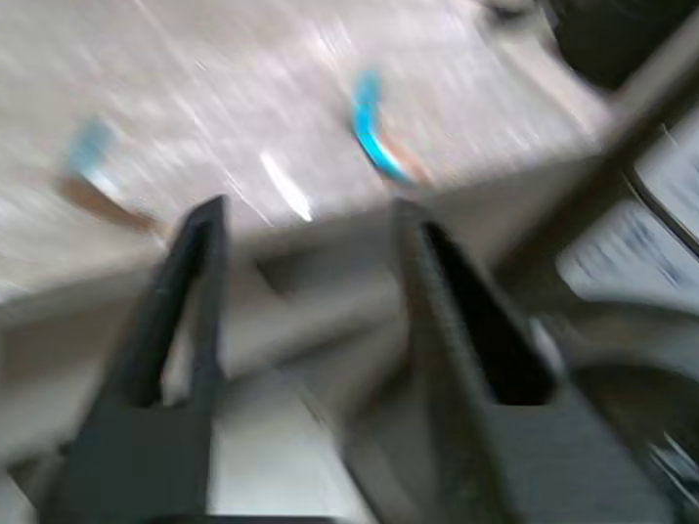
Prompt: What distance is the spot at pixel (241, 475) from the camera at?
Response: 128.1 cm

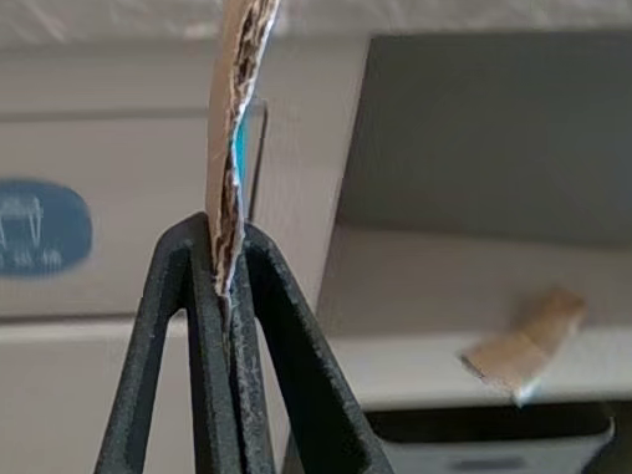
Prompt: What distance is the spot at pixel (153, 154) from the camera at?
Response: 49.0 cm

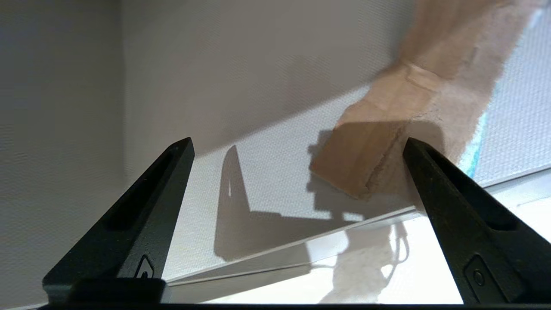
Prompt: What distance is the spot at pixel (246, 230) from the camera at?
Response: 17.0 cm

